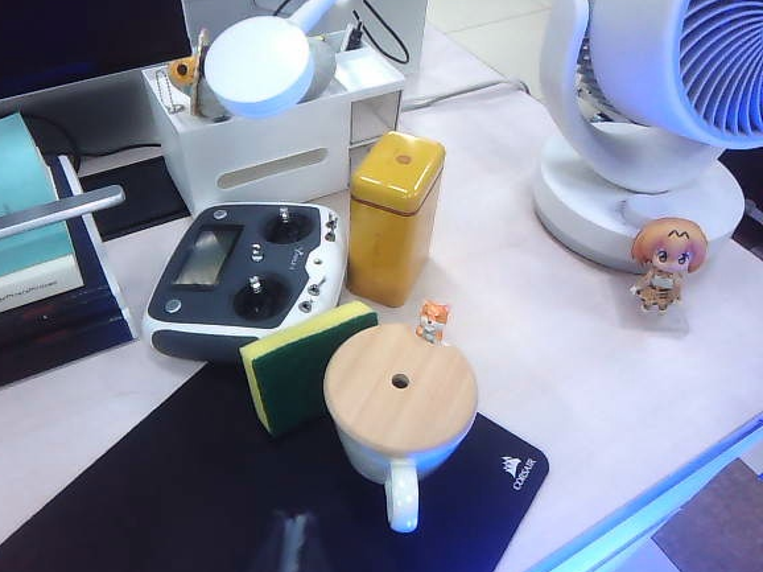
Distance the end effector must still advance to draw even with the grey remote controller? -> Approx. 38.1 centimeters.
is the grey remote controller left of the jaws
Yes or no? -> Yes.
In image terms, is the yellow tin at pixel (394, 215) left of the end effector? Yes or no? -> No.
How far is it, along the gripper's heading, from the fingertips to the cleaning sponge? -> 29.4 centimeters or so.
For the lidded white mug, what's the left/right correction for the gripper? -> Just about 3.9 centimeters right.
